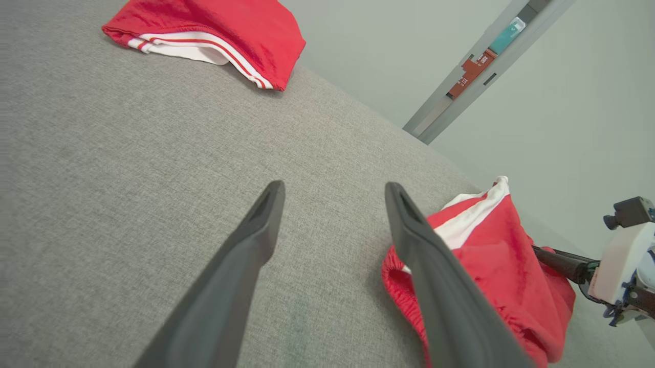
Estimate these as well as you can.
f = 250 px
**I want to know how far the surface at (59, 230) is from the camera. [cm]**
About 12.8 cm.

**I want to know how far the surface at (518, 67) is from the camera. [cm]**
About 57.8 cm.

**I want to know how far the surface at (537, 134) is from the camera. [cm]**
About 66.3 cm.

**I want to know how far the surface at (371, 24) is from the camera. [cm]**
About 59.3 cm.

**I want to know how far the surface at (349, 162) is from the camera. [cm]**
About 27.1 cm.

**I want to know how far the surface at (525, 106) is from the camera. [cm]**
About 62.6 cm.

